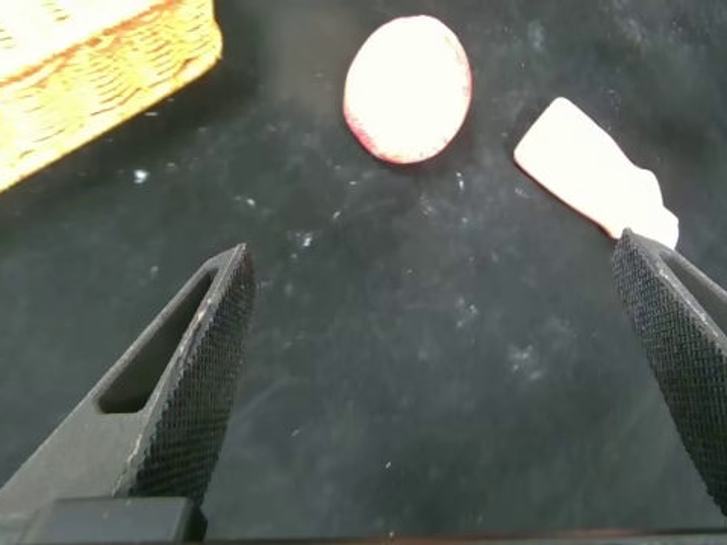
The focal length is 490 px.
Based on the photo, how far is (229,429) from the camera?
23.7cm

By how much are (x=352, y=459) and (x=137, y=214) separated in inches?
6.47

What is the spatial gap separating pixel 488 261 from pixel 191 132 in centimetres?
18.3

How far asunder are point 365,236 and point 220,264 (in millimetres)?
169

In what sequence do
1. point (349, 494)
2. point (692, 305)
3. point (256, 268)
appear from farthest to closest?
point (256, 268) > point (349, 494) > point (692, 305)

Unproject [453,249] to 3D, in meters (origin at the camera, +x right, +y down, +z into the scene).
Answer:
(0.053, -0.014, 0.286)

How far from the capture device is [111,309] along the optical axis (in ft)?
0.789

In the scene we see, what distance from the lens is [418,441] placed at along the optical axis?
251 millimetres

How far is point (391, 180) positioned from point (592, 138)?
134 millimetres

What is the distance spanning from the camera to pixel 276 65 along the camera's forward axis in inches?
11.61

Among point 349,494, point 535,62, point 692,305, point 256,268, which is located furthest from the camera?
point 535,62

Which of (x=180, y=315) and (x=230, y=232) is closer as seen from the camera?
(x=180, y=315)

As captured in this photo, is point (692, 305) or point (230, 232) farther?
point (230, 232)

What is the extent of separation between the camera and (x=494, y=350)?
0.273m

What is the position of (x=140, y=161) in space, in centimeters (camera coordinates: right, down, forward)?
(-11.6, -5.8, 26.2)

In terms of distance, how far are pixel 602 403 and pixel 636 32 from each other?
0.292 meters

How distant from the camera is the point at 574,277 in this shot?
0.972 feet

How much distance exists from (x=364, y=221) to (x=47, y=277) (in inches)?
6.21

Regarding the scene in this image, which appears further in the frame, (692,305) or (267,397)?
(267,397)

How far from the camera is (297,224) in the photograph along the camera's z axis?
0.891 ft

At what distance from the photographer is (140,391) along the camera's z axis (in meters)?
0.083

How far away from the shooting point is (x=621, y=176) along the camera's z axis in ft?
0.992

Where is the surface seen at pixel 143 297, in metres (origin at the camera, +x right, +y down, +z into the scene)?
(-0.107, 0.012, 0.245)
